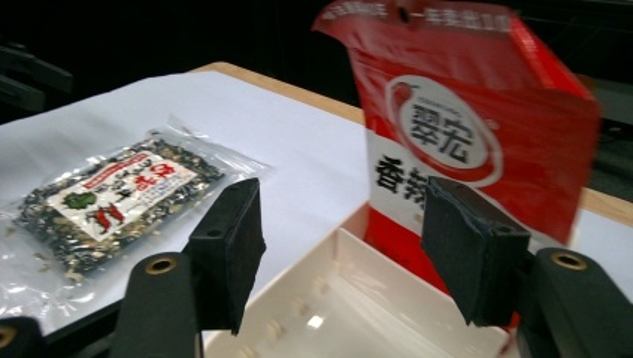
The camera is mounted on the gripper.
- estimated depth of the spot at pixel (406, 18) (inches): 6.0
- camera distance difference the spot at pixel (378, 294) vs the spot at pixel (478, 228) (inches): 7.2
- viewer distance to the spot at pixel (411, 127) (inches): 7.9
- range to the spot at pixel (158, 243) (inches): 12.2
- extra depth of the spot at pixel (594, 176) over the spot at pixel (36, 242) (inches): 46.0
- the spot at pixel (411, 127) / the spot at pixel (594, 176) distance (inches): 69.3
